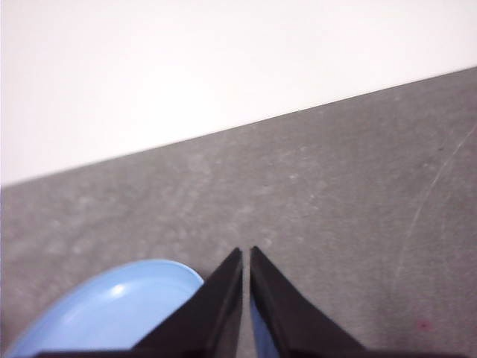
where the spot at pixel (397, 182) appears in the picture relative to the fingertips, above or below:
Above.
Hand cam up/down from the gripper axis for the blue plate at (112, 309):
Down.
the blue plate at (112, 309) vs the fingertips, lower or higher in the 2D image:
Lower.
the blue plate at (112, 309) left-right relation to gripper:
Left.
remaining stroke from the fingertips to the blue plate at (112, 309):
17.7 centimetres.
